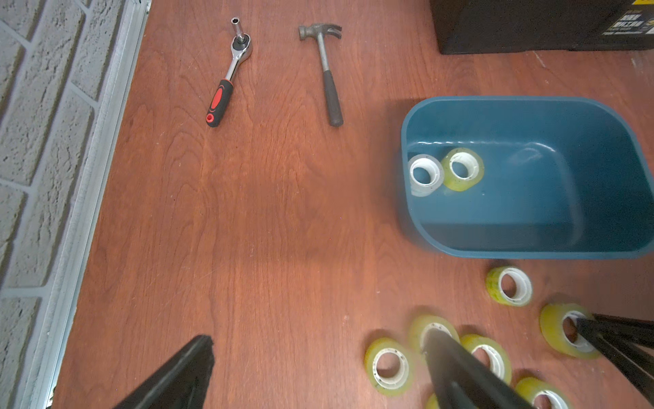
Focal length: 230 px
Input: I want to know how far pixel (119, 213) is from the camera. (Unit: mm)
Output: ~298 mm
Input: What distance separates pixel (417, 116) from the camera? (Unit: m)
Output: ~0.263 m
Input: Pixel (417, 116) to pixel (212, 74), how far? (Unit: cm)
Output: ~30.7 cm
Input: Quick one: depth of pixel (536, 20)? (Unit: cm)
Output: ~29.8 cm
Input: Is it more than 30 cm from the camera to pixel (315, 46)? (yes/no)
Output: yes
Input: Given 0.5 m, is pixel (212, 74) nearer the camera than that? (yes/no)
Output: yes
